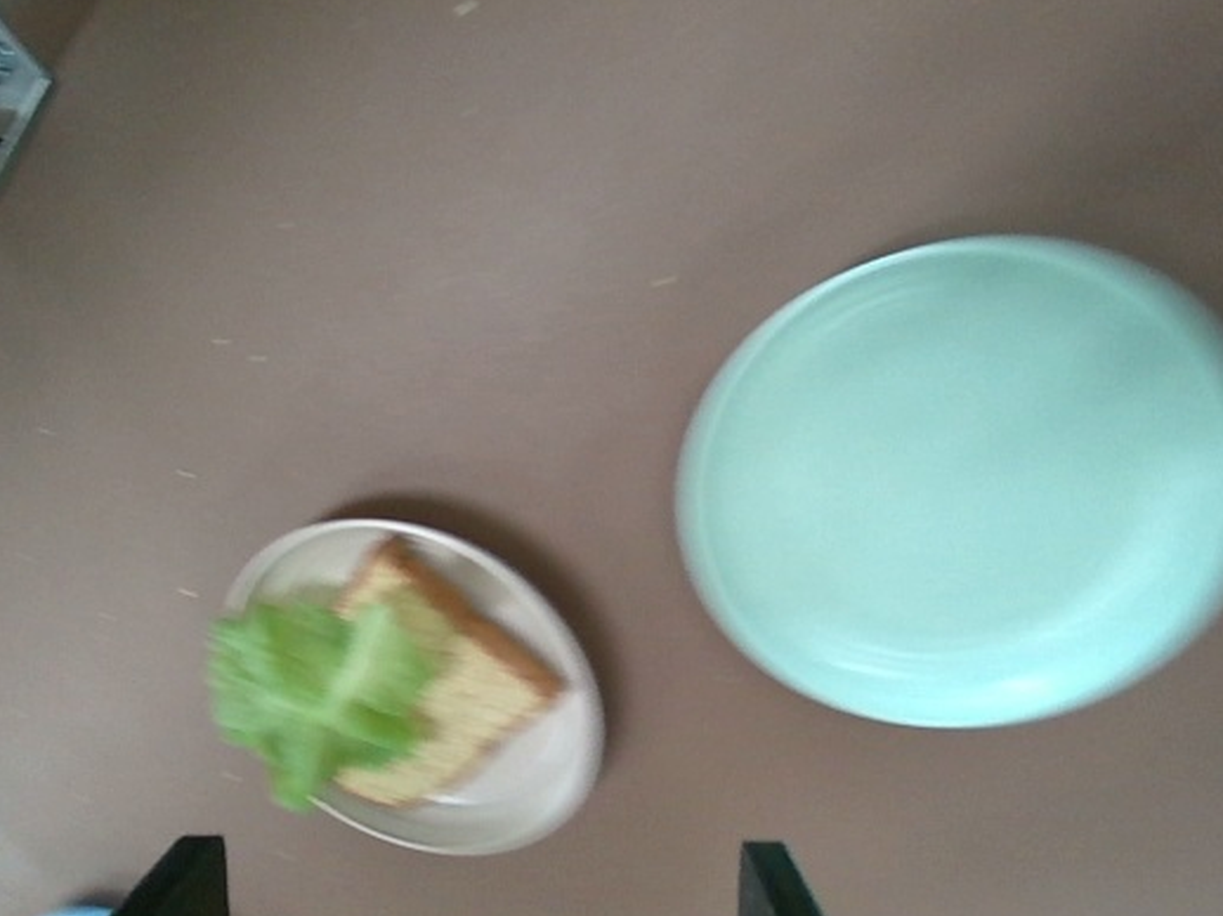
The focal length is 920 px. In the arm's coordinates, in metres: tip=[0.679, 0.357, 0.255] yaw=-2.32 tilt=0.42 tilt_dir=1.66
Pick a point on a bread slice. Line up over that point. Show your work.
Bread slice: at (492, 683)
Spot straight below the gripper: (684, 450)
Error right in the picture ≈ -0.086 m
Error up in the picture ≈ -0.126 m
Picture right, in the arm's axes = (cos(yaw), sin(yaw)) = (cos(-2.32), sin(-2.32)) = (-0.681, -0.732)
Picture up, in the arm's axes = (-sin(yaw), cos(yaw)) = (0.732, -0.681)
Move = error right * picture right + error up * picture up = -0.086 * (-0.681, -0.732) + (-0.126) * (0.732, -0.681) = (-0.034, 0.149) m
New position = tip + move = (0.679, 0.357) + (-0.034, 0.149) = (0.645, 0.506) m
Length of the move = sqrt((-0.034)^2 + 0.149^2) = 0.153 m
Lined up to begin with (within 0.02 m)? 0.153 >= 0.02, so no
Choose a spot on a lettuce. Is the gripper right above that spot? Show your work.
Lettuce: at (319, 688)
Spot straight below the gripper: (684, 450)
Error right in the picture ≈ -0.170 m
Error up in the picture ≈ -0.132 m
Picture right, in the arm's axes = (cos(yaw), sin(yaw)) = (cos(-2.32), sin(-2.32)) = (-0.681, -0.732)
Picture up, in the arm's axes = (-sin(yaw), cos(yaw)) = (0.732, -0.681)
Move = error right * picture right + error up * picture up = -0.170 * (-0.681, -0.732) + (-0.132) * (0.732, -0.681) = (0.019, 0.214) m
New position = tip + move = (0.679, 0.357) + (0.019, 0.214) = (0.698, 0.571) m
Length of the move = sqrt(0.019^2 + 0.214^2) = 0.215 m
Lined up (within 0.02 m)? 0.215 >= 0.02, so no
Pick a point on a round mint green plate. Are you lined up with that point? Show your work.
Round mint green plate: at (976, 480)
Spot straight below the gripper: (684, 450)
Error right in the picture ≈ 0.113 m
Error up in the picture ≈ -0.007 m
Picture right, in the arm's axes = (cos(yaw), sin(yaw)) = (cos(-2.32), sin(-2.32)) = (-0.681, -0.732)
Picture up, in the arm's axes = (-sin(yaw), cos(yaw)) = (0.732, -0.681)
Move = error right * picture right + error up * picture up = 0.113 * (-0.681, -0.732) + (-0.007) * (0.732, -0.681) = (-0.082, -0.078) m
New position = tip + move = (0.679, 0.357) + (-0.082, -0.078) = (0.597, 0.279) m
Length of the move = sqrt((-0.082)^2 + (-0.078)^2) = 0.113 m
Lined up (within 0.02 m)? 0.113 >= 0.02, so no
